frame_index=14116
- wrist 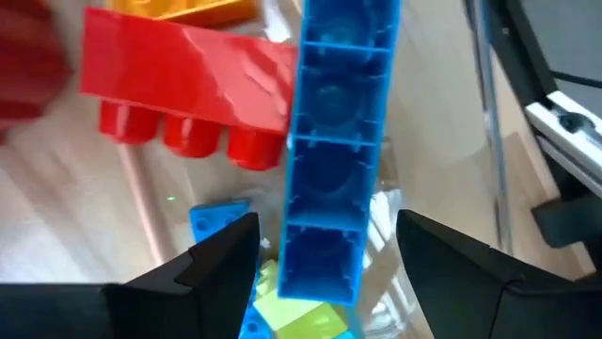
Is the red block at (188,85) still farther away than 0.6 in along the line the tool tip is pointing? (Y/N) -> Y
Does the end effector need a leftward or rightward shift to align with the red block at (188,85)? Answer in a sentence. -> In this image, the red block at (188,85) sits on the gripper's left.
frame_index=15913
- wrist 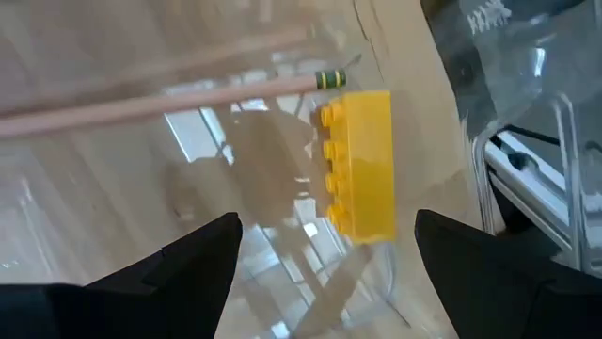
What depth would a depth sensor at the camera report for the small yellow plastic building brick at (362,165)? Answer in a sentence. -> From where the picture was taken, the small yellow plastic building brick at (362,165) is about 5.4 in away.
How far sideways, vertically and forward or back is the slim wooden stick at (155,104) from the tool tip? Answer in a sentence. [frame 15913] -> Getting the fingertips onto the slim wooden stick at (155,104) requires moving 3.2 in left, 1.4 in up and 2.0 in forward.
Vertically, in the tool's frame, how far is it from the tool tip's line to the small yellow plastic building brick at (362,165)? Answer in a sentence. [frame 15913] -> In the eye-in-hand camera, the up/down gap between the gripper's aim and the small yellow plastic building brick at (362,165) is 0.5 in up.
